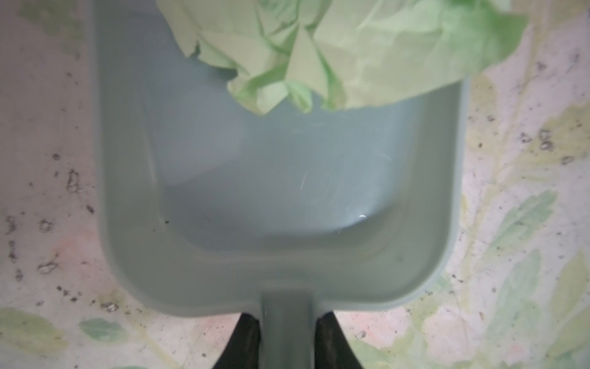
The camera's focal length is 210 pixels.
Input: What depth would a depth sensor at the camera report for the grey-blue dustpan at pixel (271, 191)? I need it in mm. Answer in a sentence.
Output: The grey-blue dustpan at pixel (271, 191) lies at roughly 91 millimeters from the camera.
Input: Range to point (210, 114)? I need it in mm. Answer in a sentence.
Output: Point (210, 114) has a depth from the camera of 85 millimeters.
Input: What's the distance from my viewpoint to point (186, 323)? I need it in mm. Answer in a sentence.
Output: From the viewpoint of this photo, point (186, 323) is 109 millimeters away.
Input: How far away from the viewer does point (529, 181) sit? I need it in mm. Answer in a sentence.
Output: Point (529, 181) appears at a camera distance of 107 millimeters.
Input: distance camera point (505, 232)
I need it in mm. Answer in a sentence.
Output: The distance from the camera to point (505, 232) is 112 millimeters.
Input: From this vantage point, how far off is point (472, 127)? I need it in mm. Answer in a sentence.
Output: Point (472, 127) appears at a camera distance of 98 millimeters.
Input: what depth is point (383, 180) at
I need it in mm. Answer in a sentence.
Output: The estimated depth of point (383, 180) from the camera is 93 millimeters.
